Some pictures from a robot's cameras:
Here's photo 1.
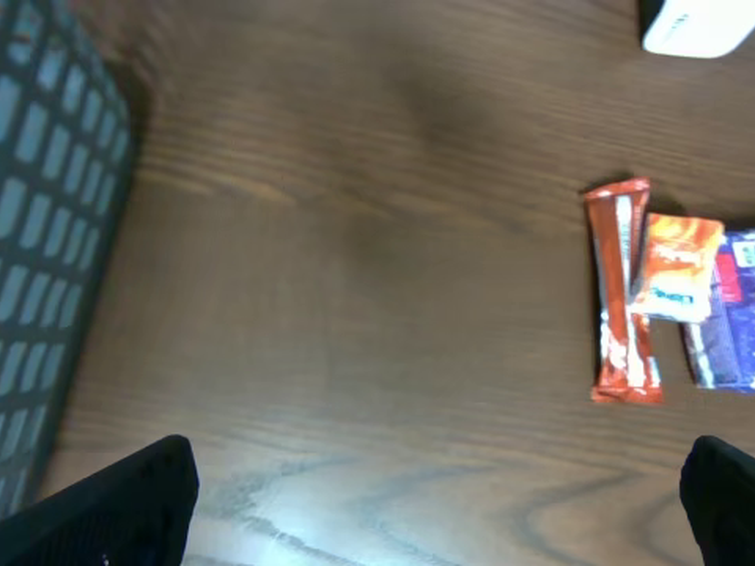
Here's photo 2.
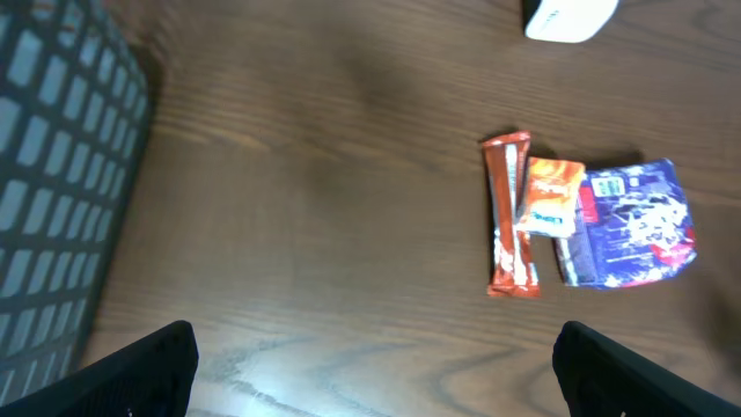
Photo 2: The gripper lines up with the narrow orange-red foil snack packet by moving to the right.
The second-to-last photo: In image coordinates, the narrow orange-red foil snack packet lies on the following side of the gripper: right.
